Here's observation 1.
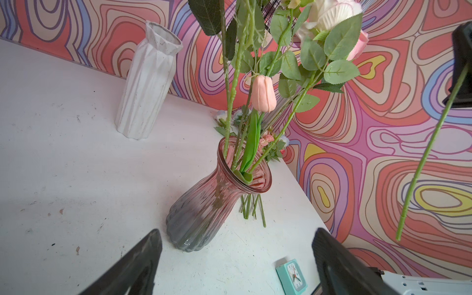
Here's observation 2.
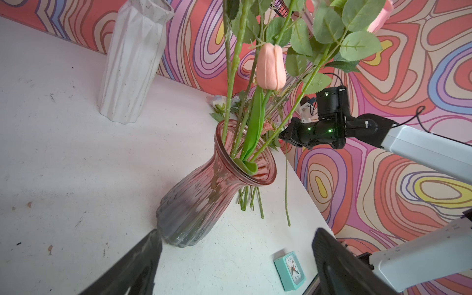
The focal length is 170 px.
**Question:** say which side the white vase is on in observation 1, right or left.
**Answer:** left

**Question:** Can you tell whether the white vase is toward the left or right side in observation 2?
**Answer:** left

